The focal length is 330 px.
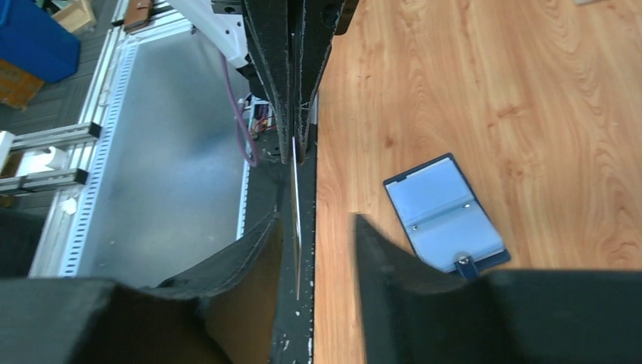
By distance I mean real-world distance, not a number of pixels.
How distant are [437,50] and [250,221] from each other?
0.409 m

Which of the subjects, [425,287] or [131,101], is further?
[131,101]

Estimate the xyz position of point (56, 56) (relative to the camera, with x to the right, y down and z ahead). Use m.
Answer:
(-1.796, -0.849, 2.210)

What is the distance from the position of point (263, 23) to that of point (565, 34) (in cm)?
52.4

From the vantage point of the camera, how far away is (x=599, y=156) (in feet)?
1.307

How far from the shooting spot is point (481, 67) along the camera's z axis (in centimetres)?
48.9

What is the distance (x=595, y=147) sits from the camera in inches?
15.87

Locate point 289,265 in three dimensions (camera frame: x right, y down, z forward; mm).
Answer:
(-40, 120, 460)

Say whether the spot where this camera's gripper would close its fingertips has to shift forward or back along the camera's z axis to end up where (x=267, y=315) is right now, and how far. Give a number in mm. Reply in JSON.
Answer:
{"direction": "back", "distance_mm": 44}

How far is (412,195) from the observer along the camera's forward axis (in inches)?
17.74

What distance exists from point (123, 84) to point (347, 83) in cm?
55.6

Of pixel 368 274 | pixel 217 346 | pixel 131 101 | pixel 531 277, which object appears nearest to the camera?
pixel 531 277

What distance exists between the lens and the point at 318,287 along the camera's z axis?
1.487 ft

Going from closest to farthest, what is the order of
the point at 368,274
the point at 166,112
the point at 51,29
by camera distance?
the point at 368,274, the point at 166,112, the point at 51,29

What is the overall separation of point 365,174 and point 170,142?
400 millimetres

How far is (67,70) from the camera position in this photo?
2.307 metres

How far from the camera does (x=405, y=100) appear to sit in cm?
51.1

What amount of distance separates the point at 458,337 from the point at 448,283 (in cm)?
2.7

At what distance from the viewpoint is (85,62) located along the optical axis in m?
2.295

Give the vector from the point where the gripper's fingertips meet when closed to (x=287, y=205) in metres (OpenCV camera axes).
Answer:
(-0.041, 0.022, 0.357)

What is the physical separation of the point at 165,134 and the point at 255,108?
0.673 ft

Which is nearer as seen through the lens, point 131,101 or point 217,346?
point 217,346

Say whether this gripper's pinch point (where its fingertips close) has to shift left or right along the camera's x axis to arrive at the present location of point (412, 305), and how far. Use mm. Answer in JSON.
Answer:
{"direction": "right", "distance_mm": 21}

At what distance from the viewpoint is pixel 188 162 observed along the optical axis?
60.8 cm

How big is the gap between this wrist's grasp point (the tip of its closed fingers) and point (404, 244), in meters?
0.320

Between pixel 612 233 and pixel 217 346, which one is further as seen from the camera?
pixel 612 233

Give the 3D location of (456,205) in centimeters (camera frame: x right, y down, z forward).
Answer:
(18.2, 3.4, 42.4)
